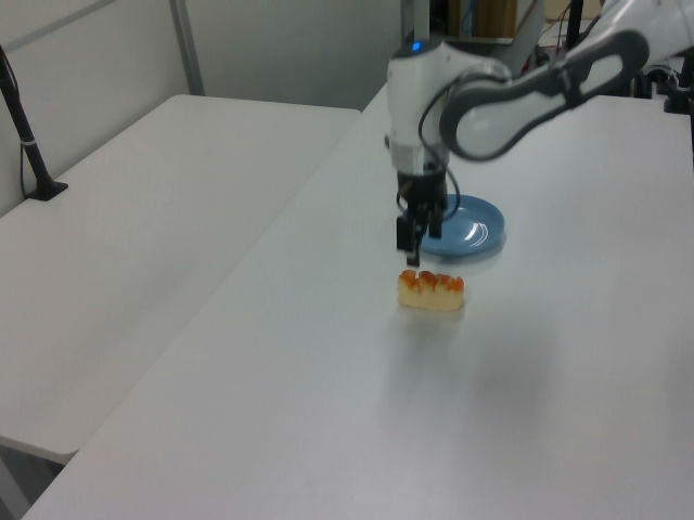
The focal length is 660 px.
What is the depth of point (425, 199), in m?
0.999
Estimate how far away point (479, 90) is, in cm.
81.5
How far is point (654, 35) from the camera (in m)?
0.779
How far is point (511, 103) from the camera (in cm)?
80.6
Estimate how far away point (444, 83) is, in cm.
90.1
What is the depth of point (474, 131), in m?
0.820
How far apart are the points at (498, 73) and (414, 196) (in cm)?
22.0
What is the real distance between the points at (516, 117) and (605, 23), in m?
0.147
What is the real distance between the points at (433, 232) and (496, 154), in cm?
29.5
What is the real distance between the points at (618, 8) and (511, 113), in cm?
17.3
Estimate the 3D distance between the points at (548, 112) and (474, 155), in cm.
10.2
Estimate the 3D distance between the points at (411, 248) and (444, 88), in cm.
24.5
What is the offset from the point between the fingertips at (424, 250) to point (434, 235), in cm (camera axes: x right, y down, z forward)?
2.0, -2.6, 2.9
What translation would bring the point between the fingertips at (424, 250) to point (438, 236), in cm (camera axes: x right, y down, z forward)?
2.7, -2.4, 2.5
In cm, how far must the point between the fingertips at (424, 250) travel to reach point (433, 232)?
4.5
